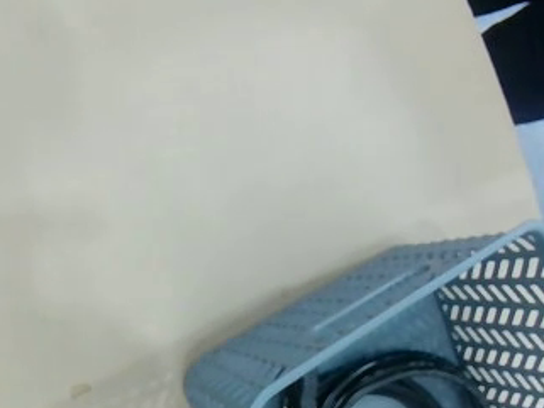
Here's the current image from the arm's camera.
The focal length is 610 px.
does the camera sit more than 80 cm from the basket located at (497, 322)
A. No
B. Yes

A.

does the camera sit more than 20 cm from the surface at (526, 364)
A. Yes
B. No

A.

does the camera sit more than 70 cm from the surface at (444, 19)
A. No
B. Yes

A.

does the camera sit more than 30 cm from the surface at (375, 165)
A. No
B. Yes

B.

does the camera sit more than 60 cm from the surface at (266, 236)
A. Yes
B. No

B.

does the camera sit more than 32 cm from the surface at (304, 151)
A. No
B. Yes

B.

